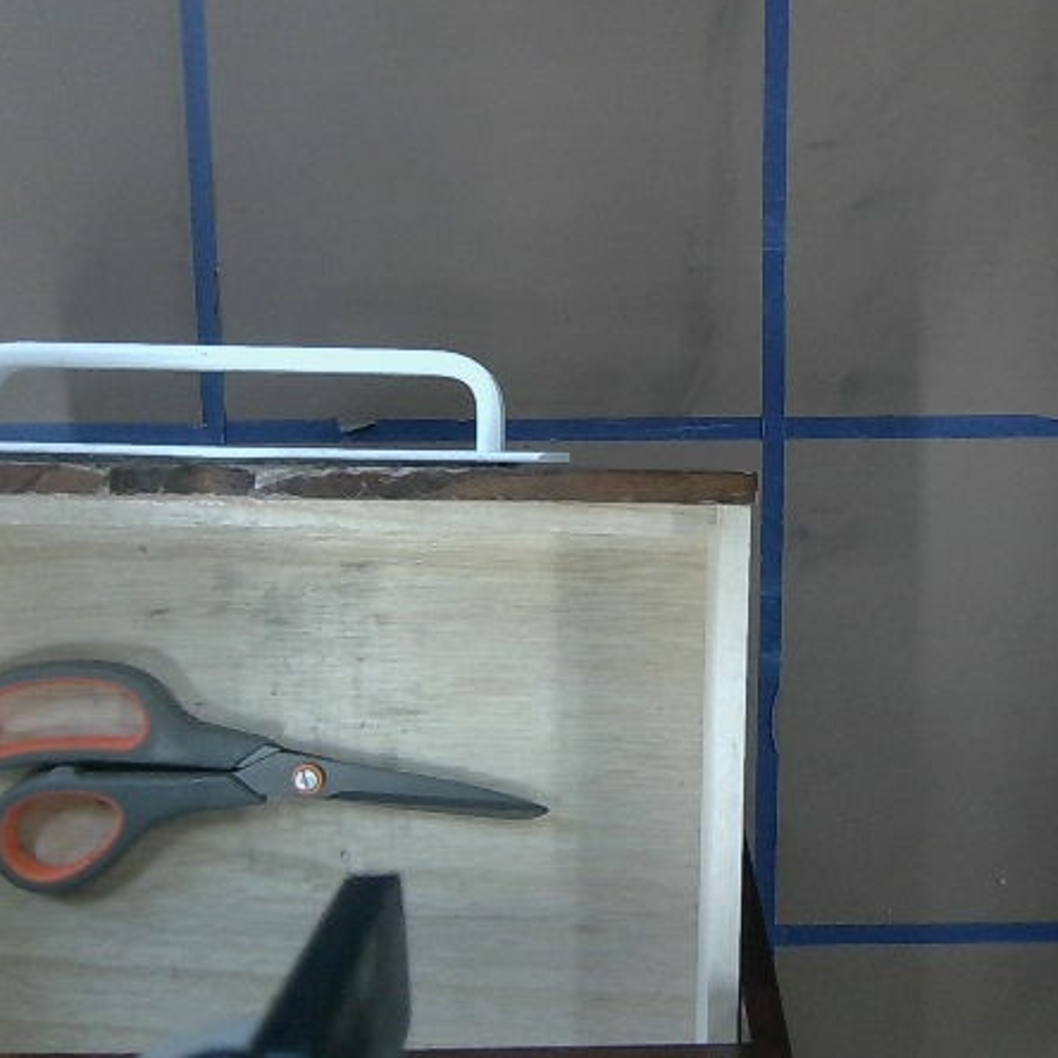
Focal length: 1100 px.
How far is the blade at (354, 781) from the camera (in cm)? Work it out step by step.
Real size ≈ 9.3 cm
Edge pixels: (237, 770), (514, 796)
Size in the image = √((514 − 237)² + (796 − 770)²) = 278 px
Distance = focal length × real size ÷ size in the image = 1100 × 9.3 ÷ 278 = 36.8 cm
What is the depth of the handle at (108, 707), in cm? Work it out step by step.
Real size ≈ 3.3 cm
Edge pixels: (108, 663), (108, 763)
Size in the image = 763 − 663 = 100 px
Distance = focal length × real size ÷ size in the image = 1100 × 3.3 ÷ 100 = 36.3 cm
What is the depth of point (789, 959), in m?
0.518
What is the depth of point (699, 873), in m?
0.380
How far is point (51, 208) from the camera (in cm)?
46.7
